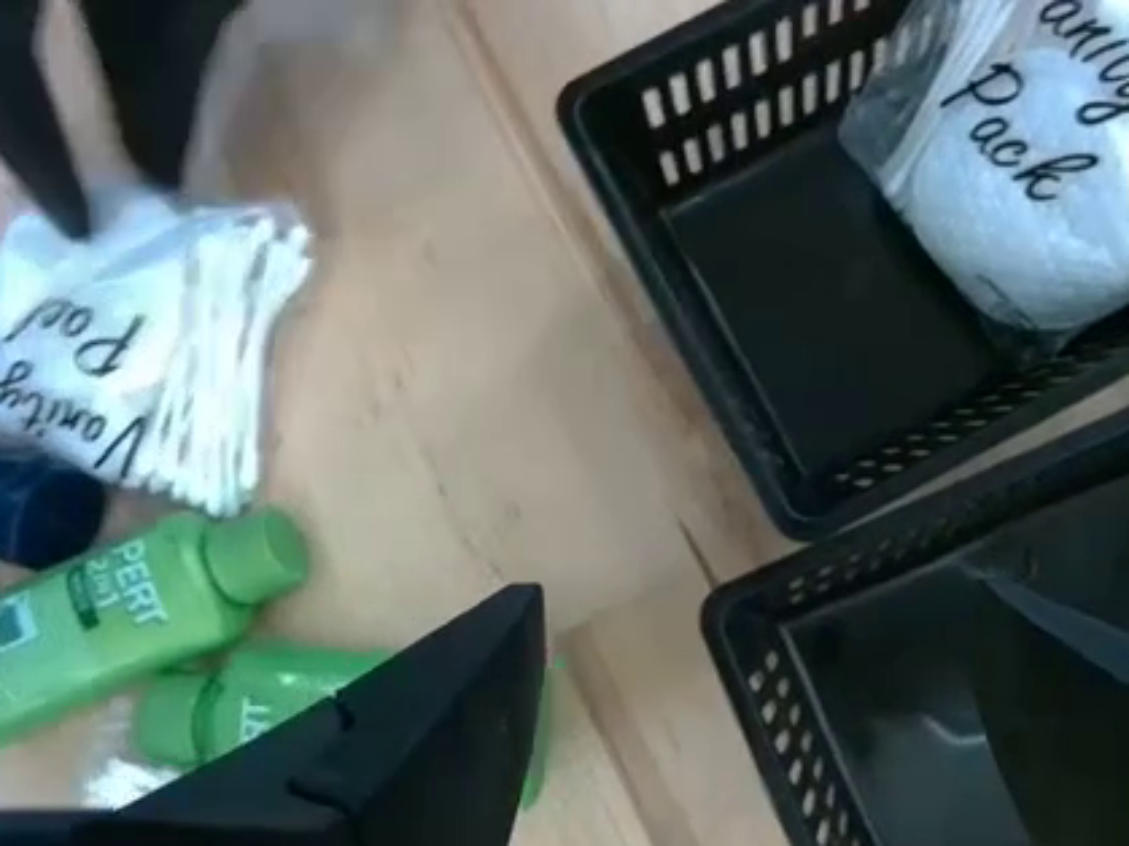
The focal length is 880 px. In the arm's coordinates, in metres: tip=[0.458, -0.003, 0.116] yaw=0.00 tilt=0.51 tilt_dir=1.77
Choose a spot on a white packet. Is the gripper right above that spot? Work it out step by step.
White packet: at (1100, 136)
Where the gripper would land: (781, 617)
Offset right in the image ≈ 0.065 m
Offset up in the image ≈ 0.096 m
Image right, in the arm's axes = (cos(yaw), sin(yaw)) = (cos(0.00), sin(0.00)) = (1.000, 0.000)
Image up, in the arm's axes = (-sin(yaw), cos(yaw)) = (0.000, 1.000)
Move = offset right × image right + offset up × image up = 0.065 × (1.000, 0.000) + 0.096 × (0.000, 1.000) = (0.065, 0.096) m
New position = tip + move = (0.458, -0.003) + (0.065, 0.096) = (0.523, 0.093) m
Distance to move = √(0.065² + 0.096²) = 0.116 m
Lined up (within 0.02 m)? 0.116 ≥ 0.02, so no
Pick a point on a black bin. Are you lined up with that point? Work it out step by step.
Black bin: at (750, 300)
Where the gripper would land: (781, 617)
Offset right in the image ≈ -0.008 m
Offset up in the image ≈ 0.084 m
Image right, in the arm's axes = (cos(yaw), sin(yaw)) = (cos(0.00), sin(0.00)) = (1.000, 0.000)
Image up, in the arm's axes = (-sin(yaw), cos(yaw)) = (0.000, 1.000)
Move = offset right × image right + offset up × image up = -0.008 × (1.000, 0.000) + 0.084 × (0.000, 1.000) = (-0.008, 0.084) m
New position = tip + move = (0.458, -0.003) + (-0.008, 0.084) = (0.450, 0.081) m
Distance to move = √((-0.008)² + 0.084²) = 0.084 m
Lined up (within 0.02 m)? 0.084 ≥ 0.02, so no
